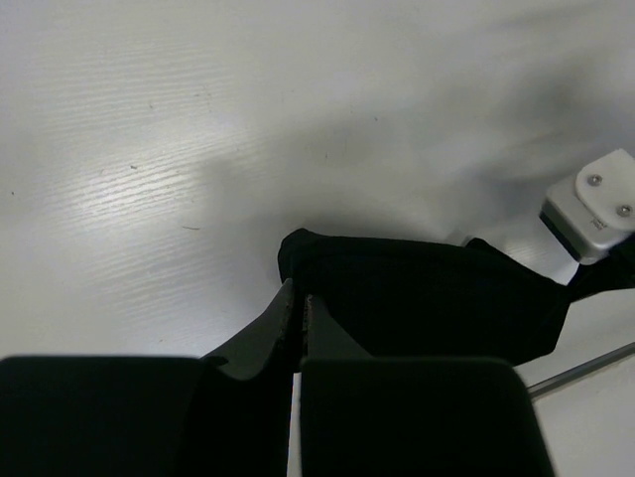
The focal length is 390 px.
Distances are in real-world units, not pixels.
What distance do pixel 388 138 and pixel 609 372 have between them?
34.9cm

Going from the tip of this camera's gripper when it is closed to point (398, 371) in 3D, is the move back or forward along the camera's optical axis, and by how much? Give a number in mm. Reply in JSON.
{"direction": "back", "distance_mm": 116}

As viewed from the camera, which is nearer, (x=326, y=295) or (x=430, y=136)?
(x=326, y=295)

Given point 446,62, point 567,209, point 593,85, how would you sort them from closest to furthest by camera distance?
point 567,209 → point 446,62 → point 593,85

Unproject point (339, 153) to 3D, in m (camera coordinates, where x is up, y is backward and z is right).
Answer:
(0.069, -0.305, 0.017)

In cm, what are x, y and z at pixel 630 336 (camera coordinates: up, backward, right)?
(-10.2, -41.8, 33.9)

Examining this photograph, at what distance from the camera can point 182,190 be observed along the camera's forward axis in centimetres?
28.1

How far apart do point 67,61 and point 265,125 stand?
13.3 cm

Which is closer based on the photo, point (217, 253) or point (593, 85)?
point (217, 253)

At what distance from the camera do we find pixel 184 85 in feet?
0.89

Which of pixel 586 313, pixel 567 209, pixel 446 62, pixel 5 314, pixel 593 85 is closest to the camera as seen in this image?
pixel 567 209

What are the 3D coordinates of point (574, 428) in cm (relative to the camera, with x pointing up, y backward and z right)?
(-19.8, -40.9, 27.3)

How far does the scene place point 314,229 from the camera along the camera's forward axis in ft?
1.02

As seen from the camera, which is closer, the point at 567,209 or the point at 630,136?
the point at 567,209

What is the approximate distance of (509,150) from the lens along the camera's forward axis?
343mm

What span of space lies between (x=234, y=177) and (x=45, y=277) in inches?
5.83

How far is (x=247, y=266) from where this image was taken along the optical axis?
11.85 inches

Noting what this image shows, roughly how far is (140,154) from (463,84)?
0.854 feet

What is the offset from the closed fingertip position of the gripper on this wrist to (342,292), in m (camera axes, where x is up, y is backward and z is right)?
(-0.022, -0.149, 0.025)

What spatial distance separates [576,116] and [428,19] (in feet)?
0.56

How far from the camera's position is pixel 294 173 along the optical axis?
29.9cm

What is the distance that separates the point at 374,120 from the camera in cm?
30.8

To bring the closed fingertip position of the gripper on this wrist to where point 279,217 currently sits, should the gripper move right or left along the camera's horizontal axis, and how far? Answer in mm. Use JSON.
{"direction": "left", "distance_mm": 23}

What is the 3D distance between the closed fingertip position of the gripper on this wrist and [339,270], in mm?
146

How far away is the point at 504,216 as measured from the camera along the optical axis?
0.35m

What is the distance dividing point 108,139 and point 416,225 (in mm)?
243

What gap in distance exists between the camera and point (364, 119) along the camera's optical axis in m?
0.31
